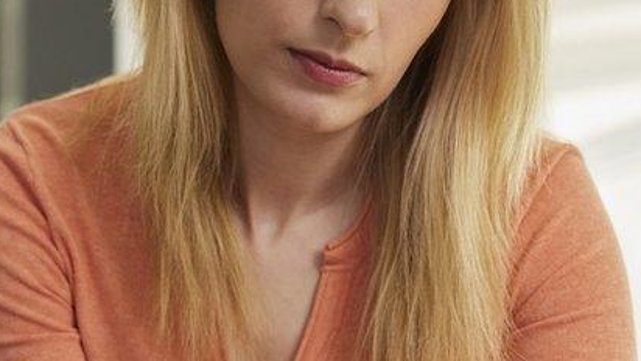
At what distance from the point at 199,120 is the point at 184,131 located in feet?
0.08

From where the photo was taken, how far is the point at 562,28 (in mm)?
3833

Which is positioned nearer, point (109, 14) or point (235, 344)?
point (235, 344)

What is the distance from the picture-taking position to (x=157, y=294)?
1.20m

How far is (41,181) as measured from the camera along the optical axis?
1.21 metres

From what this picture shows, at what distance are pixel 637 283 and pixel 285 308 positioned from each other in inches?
103

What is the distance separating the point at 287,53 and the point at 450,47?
0.69 feet

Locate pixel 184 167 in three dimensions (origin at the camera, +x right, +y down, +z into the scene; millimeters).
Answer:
(-107, -11, 1250)

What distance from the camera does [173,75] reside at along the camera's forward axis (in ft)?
4.19

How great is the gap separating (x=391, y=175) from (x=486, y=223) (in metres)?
0.11

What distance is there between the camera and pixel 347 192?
1332mm

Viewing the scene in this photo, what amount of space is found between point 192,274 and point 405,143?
0.24 m

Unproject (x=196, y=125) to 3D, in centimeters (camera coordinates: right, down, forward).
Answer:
(-10, -4, 128)

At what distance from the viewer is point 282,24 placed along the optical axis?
3.84 ft

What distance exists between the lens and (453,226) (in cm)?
124

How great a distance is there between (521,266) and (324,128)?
19 centimetres

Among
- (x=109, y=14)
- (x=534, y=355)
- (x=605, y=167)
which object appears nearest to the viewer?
(x=534, y=355)

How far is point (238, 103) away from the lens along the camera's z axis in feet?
4.32

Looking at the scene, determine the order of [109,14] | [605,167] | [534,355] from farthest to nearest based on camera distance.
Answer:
[605,167], [109,14], [534,355]

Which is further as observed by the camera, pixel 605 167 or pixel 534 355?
pixel 605 167

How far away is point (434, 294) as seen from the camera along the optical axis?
4.02 ft

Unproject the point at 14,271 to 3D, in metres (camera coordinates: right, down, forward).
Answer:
(-0.22, 0.07, 1.15)

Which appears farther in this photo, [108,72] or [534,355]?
[108,72]
